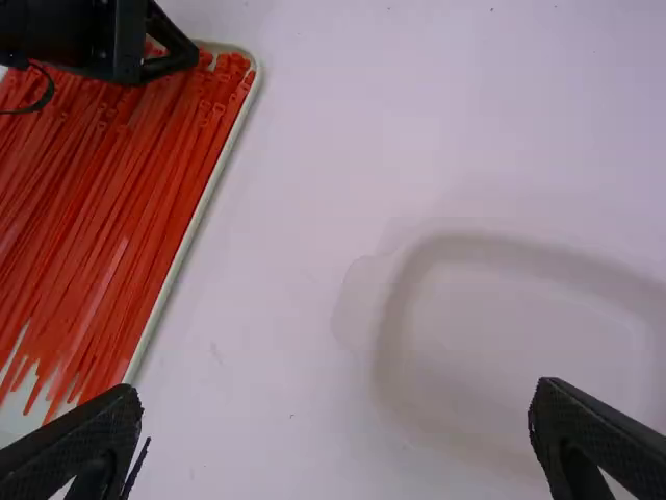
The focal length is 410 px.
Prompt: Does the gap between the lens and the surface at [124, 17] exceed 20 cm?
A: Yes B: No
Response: A: Yes

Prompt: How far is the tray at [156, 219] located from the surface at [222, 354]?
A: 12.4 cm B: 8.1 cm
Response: A: 12.4 cm

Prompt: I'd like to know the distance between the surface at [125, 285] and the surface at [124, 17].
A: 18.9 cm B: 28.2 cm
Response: A: 18.9 cm

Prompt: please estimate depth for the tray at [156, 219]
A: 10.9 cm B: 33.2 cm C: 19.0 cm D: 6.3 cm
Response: B: 33.2 cm

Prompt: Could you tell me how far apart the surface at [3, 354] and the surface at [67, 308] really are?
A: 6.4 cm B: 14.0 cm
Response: A: 6.4 cm

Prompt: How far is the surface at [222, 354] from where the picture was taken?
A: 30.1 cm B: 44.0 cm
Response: A: 30.1 cm

